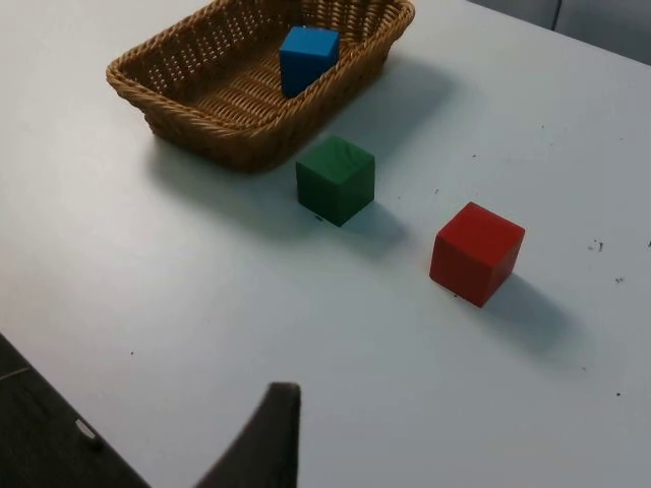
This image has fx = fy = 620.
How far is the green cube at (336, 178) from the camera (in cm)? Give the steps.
True size ≈ 6.8 cm
Endpoints: (316, 213), (355, 146)
Apparent size = sqrt((355 - 316)^2 + (213 - 146)^2) = 78 px
Depth = focal length * true size / apparent size = 620 * 6.8 / 78 = 54.1 cm
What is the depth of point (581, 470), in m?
0.40
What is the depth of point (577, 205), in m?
0.56
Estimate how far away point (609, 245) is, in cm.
52.8
